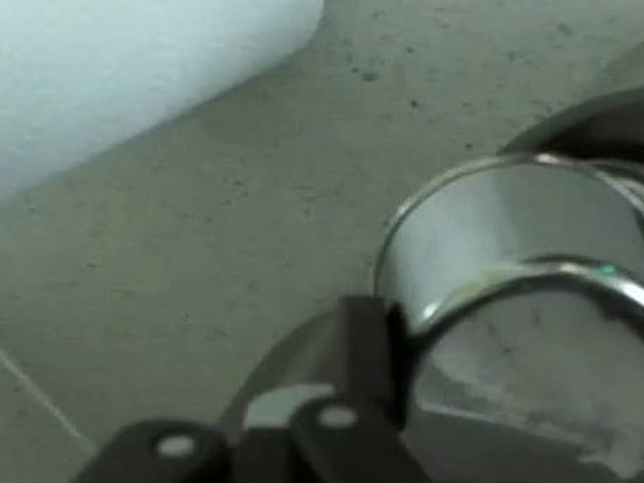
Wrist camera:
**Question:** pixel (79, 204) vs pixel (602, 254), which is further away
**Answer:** Pixel (79, 204).

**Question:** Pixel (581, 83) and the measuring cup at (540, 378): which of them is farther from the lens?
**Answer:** Pixel (581, 83).

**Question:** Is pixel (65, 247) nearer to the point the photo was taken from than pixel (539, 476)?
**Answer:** No.

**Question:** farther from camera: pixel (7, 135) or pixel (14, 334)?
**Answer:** Pixel (14, 334).

